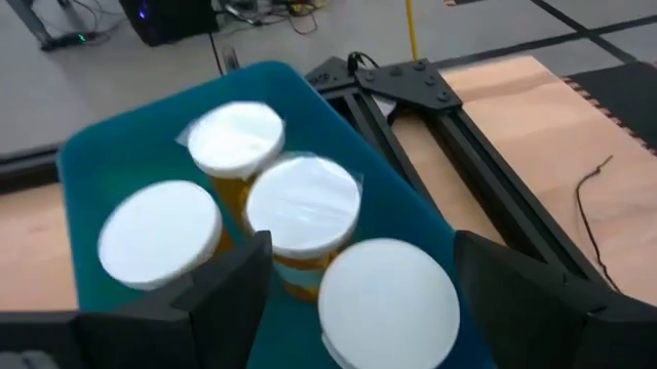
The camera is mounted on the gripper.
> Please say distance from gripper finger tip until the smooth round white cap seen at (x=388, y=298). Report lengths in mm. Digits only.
19
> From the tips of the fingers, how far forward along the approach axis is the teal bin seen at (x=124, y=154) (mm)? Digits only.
90
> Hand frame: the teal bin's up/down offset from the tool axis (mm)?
up: 6
